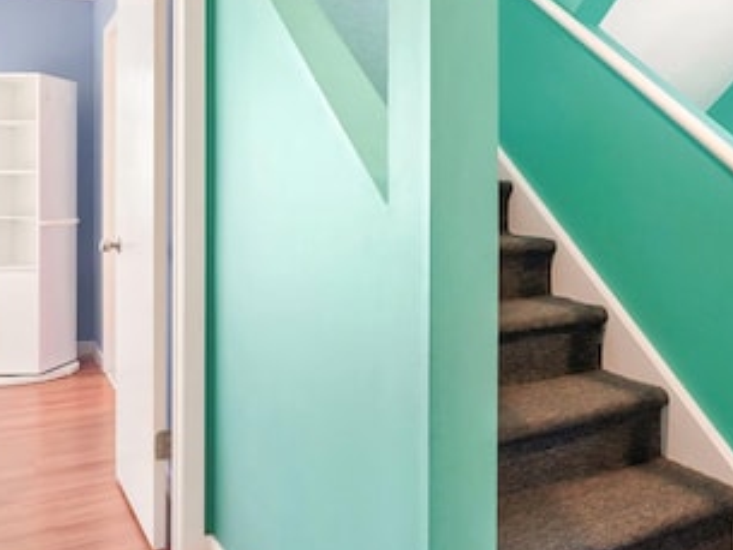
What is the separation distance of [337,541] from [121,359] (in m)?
1.72

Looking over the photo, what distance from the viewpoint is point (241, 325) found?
216 cm

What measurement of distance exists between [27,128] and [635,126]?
4.43 metres

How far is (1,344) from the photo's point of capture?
16.9 feet

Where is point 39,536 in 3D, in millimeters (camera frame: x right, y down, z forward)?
(-1072, 883, 2833)

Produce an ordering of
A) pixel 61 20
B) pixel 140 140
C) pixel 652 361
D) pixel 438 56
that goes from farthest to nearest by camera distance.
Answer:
pixel 61 20, pixel 140 140, pixel 652 361, pixel 438 56

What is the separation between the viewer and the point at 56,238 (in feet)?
17.6

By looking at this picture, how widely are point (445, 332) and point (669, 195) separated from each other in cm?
121

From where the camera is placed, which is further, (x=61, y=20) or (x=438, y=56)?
(x=61, y=20)

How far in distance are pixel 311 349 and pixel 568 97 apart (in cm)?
138

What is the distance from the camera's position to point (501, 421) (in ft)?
6.26

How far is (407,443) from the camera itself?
1.21 meters

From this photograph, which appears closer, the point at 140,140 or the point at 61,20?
the point at 140,140

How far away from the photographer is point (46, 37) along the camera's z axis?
561cm

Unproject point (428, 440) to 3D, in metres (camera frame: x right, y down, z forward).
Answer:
(0.10, 0.25, 1.14)

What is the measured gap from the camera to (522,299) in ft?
8.33

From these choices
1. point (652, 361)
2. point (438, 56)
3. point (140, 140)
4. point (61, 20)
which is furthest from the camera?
point (61, 20)

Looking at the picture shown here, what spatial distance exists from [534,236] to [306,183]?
1.24m

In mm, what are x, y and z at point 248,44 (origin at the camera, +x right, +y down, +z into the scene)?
(-295, -610, 2046)

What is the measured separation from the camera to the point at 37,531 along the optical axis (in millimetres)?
2871

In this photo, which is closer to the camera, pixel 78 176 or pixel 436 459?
pixel 436 459

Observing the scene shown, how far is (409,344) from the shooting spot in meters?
1.19

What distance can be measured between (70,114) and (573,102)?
159 inches
